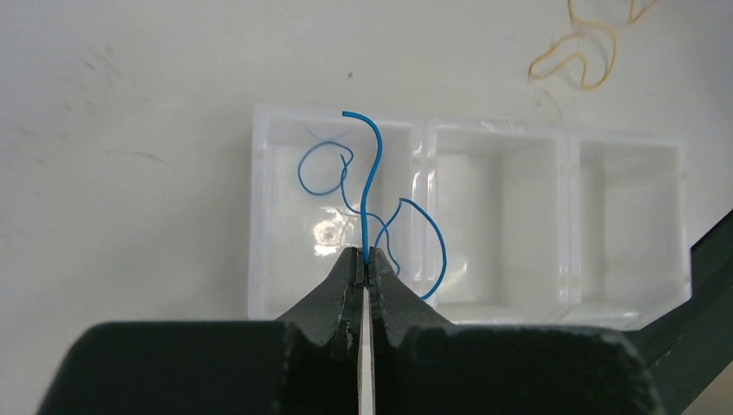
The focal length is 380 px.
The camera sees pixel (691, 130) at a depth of 42.7 centimetres.
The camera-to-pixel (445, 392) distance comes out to 2.9 centimetres.
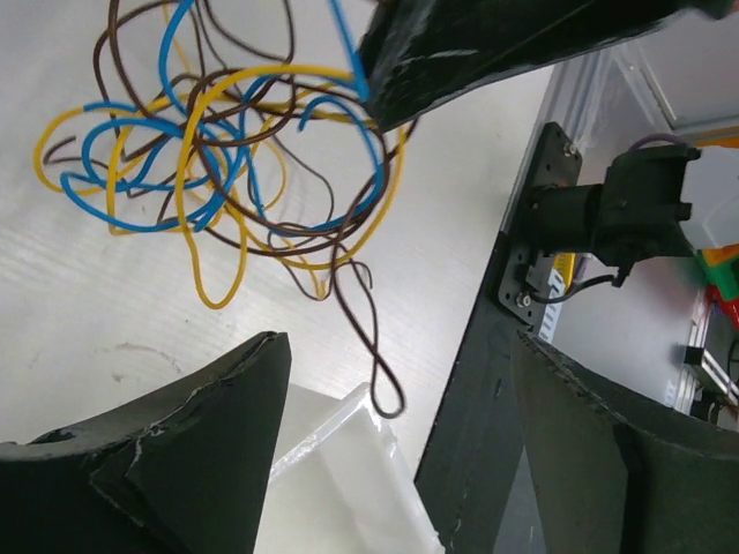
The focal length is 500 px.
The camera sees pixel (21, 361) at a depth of 23.7 centimetres.
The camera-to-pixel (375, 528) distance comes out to 33.5 centimetres.
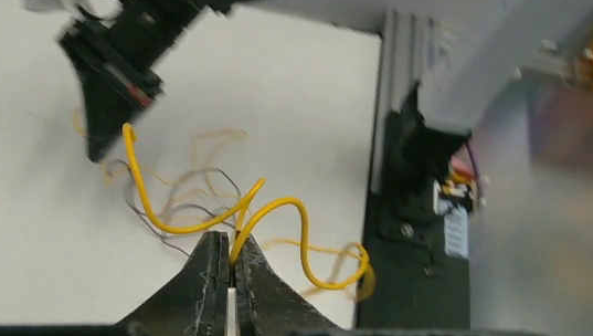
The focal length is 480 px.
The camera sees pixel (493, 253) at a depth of 62.9 centimetres.
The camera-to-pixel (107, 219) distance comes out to 55.3 centimetres.
